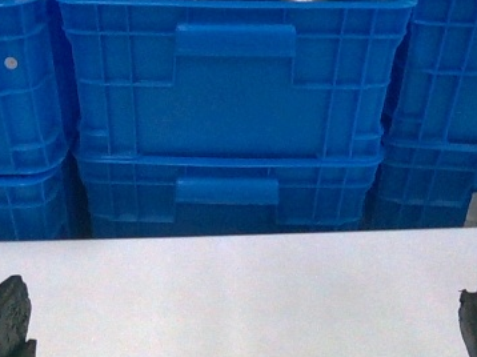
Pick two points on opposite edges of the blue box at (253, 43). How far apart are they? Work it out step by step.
Physical span ≈ 28.7 cm
Edge pixels: (72, 43), (397, 43)
Apparent span = 397 − 72 = 325 px
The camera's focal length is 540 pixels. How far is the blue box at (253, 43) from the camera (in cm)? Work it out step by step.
Depth = focal length × physical span ÷ apparent span = 540 × 28.7 ÷ 325 = 47.7 cm
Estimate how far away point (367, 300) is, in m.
0.444
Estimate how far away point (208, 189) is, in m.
0.533
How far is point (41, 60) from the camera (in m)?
0.467
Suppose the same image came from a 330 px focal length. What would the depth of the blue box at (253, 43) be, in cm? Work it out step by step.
Depth = focal length × physical span ÷ apparent span = 330 × 28.7 ÷ 325 = 29.1 cm
